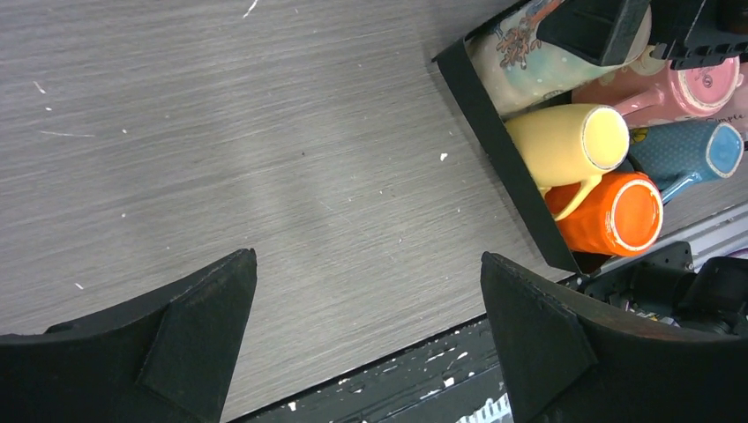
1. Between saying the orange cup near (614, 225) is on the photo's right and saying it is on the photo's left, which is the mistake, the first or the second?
the second
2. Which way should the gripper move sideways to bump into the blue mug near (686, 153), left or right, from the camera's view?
right
